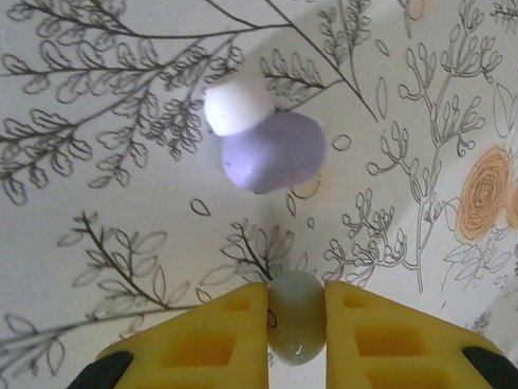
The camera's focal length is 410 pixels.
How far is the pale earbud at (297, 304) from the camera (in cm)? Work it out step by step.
Actual size: about 2.0 cm
Edge pixels: (297, 271), (297, 365)
Apparent size = 365 - 271 = 94 px
Distance from the camera = focal length * actual size / apparent size = 410 * 2.0 / 94 = 8.7 cm
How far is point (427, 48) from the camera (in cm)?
11.7
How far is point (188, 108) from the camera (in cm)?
7.7
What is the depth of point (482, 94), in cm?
14.2
